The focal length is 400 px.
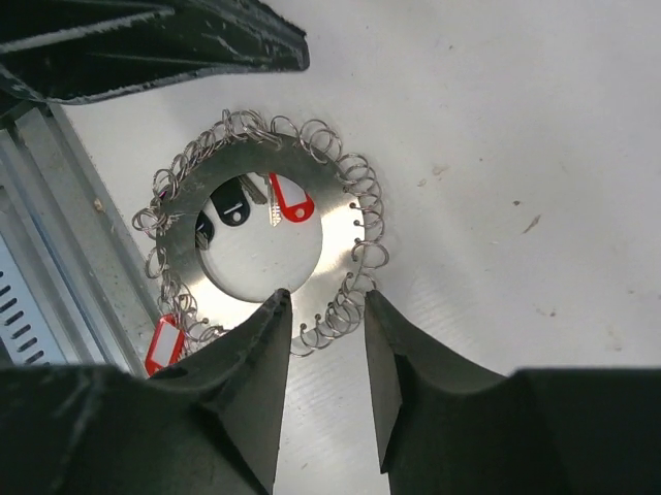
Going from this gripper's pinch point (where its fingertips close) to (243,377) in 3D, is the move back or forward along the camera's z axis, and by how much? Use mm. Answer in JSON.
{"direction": "back", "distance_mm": 77}

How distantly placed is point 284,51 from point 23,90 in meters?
0.076

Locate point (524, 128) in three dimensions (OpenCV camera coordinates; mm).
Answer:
(122, -78, 253)

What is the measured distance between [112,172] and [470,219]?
250mm

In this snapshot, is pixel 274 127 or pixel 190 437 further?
pixel 274 127

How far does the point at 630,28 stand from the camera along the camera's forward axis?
9.77 inches

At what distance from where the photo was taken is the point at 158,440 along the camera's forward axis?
44 mm

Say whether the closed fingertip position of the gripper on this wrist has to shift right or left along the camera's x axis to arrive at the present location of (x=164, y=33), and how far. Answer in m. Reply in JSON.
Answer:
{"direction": "left", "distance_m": 0.044}

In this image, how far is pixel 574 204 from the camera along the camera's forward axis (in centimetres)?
24.8

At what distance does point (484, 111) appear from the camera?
0.842ft

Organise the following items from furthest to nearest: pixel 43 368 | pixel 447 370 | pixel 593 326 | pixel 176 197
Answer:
pixel 176 197
pixel 593 326
pixel 447 370
pixel 43 368

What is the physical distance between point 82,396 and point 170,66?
0.372ft

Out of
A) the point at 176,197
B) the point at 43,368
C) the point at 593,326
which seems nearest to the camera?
the point at 43,368

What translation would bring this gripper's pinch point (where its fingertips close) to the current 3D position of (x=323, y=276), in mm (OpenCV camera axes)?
(-4, 0, 115)

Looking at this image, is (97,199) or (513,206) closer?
(513,206)

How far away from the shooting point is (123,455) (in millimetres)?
37

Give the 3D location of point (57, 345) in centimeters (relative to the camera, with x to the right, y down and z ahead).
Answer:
(-19.9, 6.9, 28.7)

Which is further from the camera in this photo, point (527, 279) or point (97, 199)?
point (97, 199)

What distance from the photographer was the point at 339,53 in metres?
0.270

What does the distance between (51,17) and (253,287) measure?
0.191 metres

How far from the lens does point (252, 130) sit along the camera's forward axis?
0.255 meters

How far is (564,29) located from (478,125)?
0.265 ft

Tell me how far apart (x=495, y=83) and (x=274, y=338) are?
0.235 meters

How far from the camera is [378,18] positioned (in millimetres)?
268

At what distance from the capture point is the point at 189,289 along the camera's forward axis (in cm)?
27.5

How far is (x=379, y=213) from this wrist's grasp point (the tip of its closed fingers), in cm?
12.4

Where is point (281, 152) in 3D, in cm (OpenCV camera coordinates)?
(-3.4, -6.6, 26.8)
